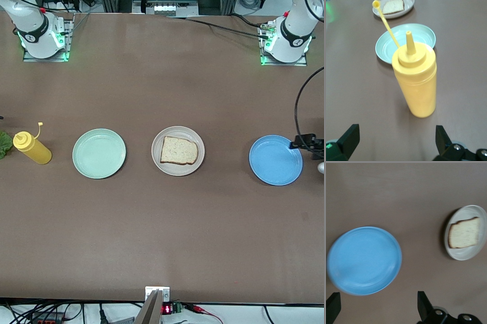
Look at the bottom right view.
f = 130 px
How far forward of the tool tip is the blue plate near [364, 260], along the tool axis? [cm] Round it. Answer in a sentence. Along the tool axis, the blue plate near [364, 260] sits beyond the tool tip by 21 cm.
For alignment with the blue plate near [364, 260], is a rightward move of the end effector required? No
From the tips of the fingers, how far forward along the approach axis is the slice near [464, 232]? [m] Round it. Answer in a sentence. Ignoring sideways offset, the slice near [464, 232] is ahead of the fingertips along the tool axis by 0.30 m.
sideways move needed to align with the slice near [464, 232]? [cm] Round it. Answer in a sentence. The side offset from the fingertips to the slice near [464, 232] works out to 28 cm right.
